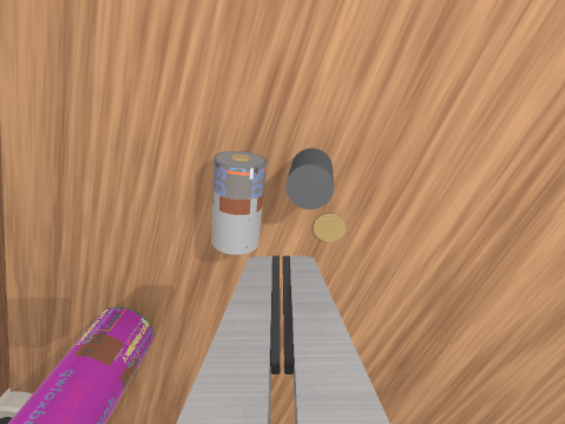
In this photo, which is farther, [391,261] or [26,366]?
[26,366]

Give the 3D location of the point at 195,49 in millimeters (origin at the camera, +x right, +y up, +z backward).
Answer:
(-52, 97, -199)

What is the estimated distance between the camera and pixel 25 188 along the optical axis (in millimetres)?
256

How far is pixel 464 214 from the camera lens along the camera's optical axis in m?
0.226

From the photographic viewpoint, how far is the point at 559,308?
9.83 inches

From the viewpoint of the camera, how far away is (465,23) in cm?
17.9

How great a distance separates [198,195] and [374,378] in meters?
0.223

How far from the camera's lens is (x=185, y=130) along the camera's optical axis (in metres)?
0.222

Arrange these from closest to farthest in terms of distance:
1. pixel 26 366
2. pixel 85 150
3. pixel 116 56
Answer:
pixel 116 56
pixel 85 150
pixel 26 366

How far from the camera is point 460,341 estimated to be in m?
0.273

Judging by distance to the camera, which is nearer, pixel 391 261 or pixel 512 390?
pixel 391 261

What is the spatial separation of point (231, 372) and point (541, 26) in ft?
0.731

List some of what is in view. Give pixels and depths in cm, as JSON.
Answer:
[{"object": "cylinder", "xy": [310, 180], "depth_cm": 19.1}, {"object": "coin", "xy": [329, 227], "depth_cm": 23.9}, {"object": "can", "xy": [87, 378], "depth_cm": 23.5}, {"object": "battery", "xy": [237, 201], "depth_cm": 20.4}]

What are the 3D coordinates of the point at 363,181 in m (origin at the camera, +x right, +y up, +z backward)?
(0.054, 0.020, -0.223)

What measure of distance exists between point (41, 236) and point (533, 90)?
1.184 feet

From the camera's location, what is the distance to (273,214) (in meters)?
0.242

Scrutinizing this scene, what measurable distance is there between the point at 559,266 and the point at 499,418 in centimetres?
16.6

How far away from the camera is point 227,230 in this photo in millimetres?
214
